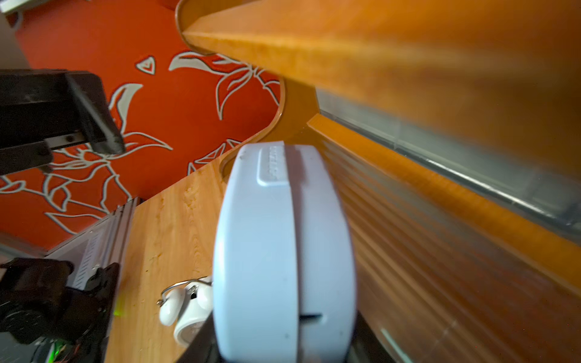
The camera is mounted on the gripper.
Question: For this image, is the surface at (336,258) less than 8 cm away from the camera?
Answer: yep

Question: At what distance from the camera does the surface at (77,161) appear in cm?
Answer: 51.5 cm

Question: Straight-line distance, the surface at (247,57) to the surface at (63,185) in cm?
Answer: 73.4 cm

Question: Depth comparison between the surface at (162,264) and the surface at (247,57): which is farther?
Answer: the surface at (162,264)

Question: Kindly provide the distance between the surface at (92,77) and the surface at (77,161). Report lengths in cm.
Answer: 49.1 cm

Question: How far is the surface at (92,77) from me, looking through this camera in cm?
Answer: 18.0 cm

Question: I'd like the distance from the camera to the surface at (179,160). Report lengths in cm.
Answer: 62.1 cm

